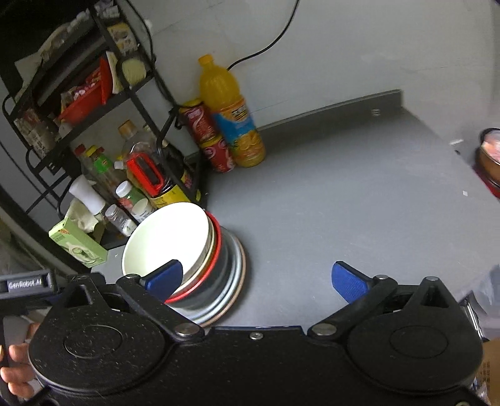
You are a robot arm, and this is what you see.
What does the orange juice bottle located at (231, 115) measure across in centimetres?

I'd put it at 7.9 centimetres.

